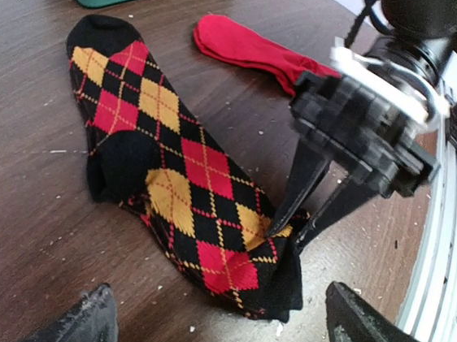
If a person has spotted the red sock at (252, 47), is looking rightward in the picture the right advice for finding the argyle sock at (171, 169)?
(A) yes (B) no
B
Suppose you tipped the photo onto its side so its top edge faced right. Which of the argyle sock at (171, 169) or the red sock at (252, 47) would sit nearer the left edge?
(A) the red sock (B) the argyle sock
B
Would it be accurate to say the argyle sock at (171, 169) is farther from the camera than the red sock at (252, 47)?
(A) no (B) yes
A
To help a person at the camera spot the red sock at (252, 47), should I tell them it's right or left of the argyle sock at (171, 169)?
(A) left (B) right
B
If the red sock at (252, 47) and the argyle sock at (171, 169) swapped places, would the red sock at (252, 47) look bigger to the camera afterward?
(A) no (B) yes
B
